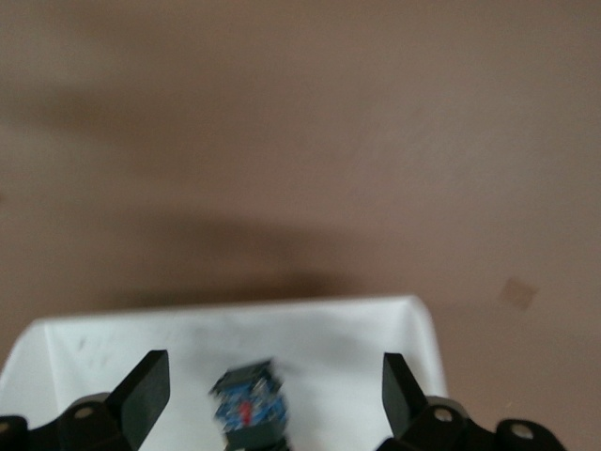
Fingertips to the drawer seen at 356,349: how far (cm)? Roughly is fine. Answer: 9 cm.
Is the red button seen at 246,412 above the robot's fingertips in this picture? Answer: No.
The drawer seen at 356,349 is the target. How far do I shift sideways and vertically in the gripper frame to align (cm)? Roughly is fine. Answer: Right: 5 cm / down: 3 cm.
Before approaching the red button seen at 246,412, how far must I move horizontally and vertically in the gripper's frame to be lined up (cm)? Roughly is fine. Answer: Left: 2 cm / down: 6 cm.
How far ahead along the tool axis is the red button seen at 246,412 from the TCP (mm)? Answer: 51 mm.
